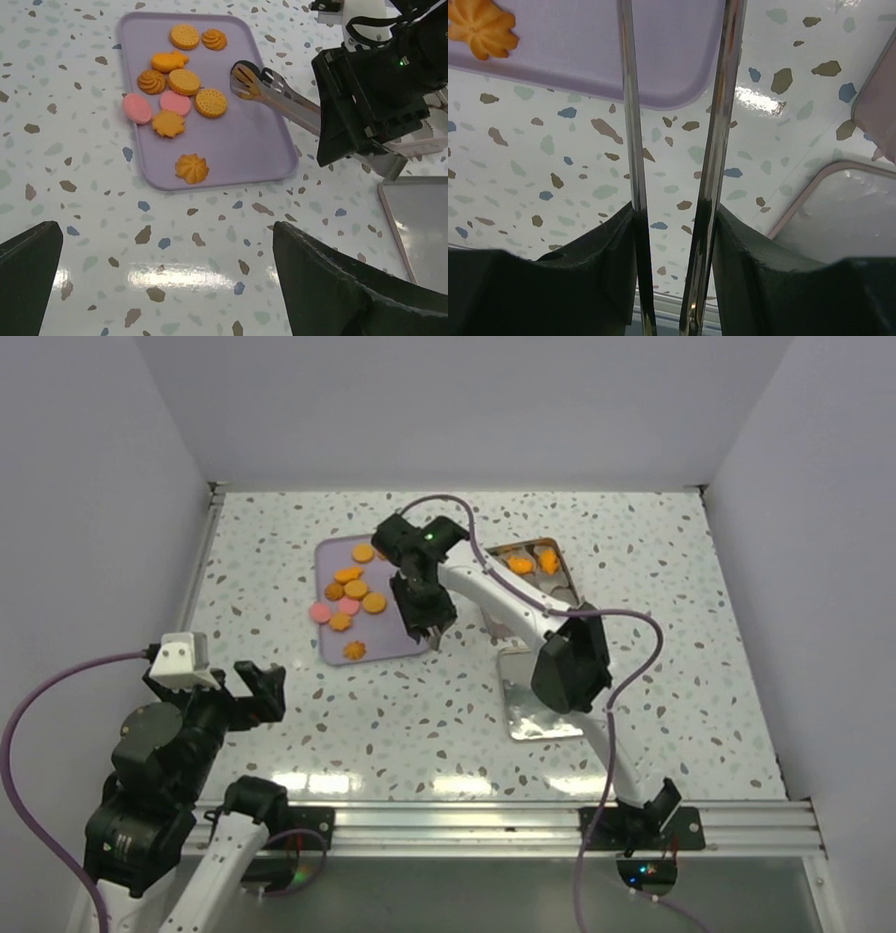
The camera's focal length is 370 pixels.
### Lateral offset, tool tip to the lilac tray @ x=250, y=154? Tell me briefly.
0.100 m to the right or so.

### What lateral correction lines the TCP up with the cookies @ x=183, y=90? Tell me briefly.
0.008 m to the right, roughly.

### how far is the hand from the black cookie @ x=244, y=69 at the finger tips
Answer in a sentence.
I estimate 0.360 m.

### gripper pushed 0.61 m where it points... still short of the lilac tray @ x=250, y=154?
nope

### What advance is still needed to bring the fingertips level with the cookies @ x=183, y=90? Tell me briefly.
Roughly 0.341 m.

